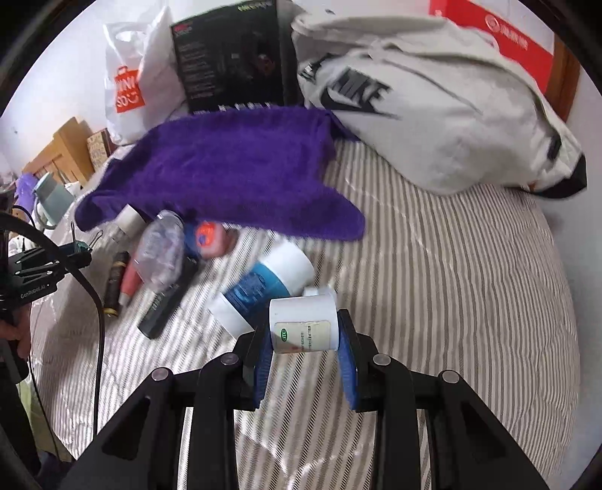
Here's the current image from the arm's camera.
the black box-the small white cylinder at 304,323 closer to camera: the small white cylinder
grip width for the small white cylinder at 304,323: 3 centimetres
